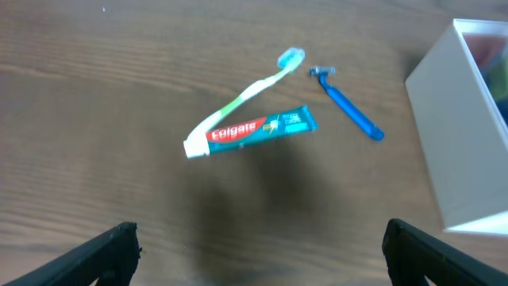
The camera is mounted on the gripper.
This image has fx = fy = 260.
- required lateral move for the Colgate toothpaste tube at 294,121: right
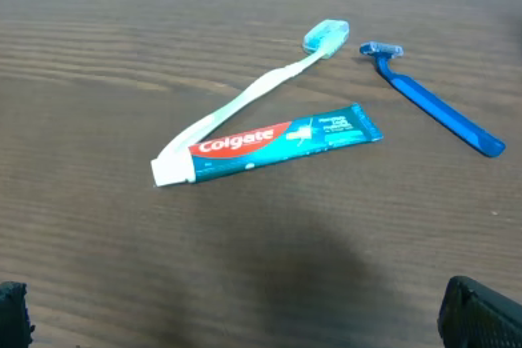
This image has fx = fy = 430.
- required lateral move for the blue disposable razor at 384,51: right
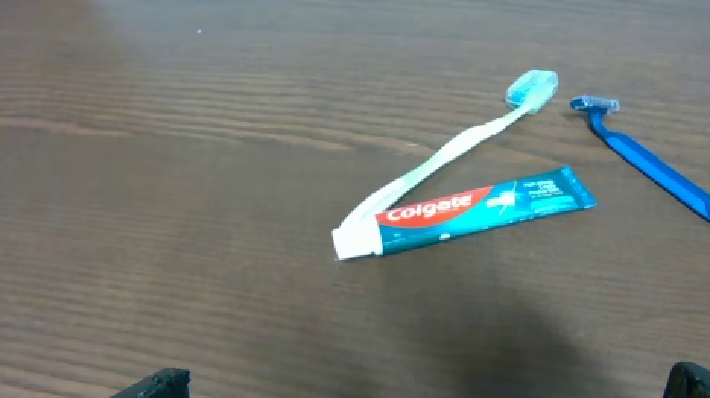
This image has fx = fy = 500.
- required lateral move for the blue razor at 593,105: right
